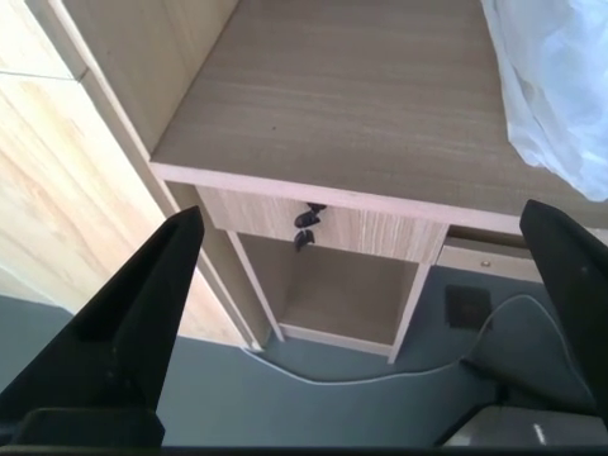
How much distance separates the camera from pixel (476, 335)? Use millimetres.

1018 millimetres

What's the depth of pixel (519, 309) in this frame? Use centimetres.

103.9 centimetres

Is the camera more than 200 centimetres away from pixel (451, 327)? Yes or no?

No

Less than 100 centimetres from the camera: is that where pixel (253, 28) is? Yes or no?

Yes

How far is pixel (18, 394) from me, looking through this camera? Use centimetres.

7.1 centimetres

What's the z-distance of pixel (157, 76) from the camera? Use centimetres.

43.7 centimetres

